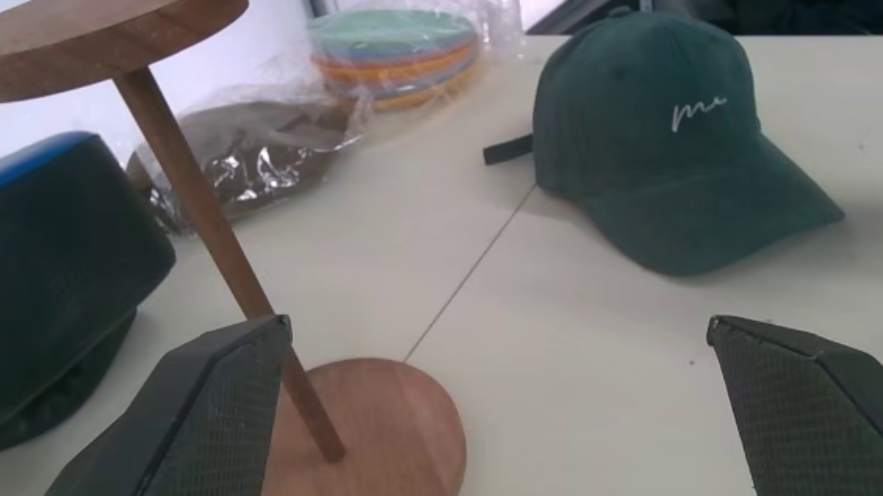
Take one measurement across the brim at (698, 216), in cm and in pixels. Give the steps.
Real size ≈ 13.7 cm
Edge pixels: (616, 244), (810, 178)
Size in the image = sqrt((810 - 616)^2 + (244 - 178)^2) = 205 px
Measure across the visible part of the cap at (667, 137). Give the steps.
Real size ≈ 22.3 cm
Edge pixels: (550, 59), (805, 230)
Size in the image = sqrt((805 - 550)^2 + (230 - 59)^2) = 307 px
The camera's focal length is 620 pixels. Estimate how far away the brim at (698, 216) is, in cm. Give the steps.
Depth = focal length * real size / size in the image = 620 * 13.7 / 205 = 41.4 cm
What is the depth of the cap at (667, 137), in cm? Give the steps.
Depth = focal length * real size / size in the image = 620 * 22.3 / 307 = 45.0 cm
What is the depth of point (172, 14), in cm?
17.0
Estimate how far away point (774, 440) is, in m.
0.083
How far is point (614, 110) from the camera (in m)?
0.433
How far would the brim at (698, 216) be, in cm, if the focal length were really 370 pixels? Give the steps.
Depth = focal length * real size / size in the image = 370 * 13.7 / 205 = 24.7 cm
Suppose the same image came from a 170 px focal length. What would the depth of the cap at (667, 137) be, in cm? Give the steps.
Depth = focal length * real size / size in the image = 170 * 22.3 / 307 = 12.3 cm
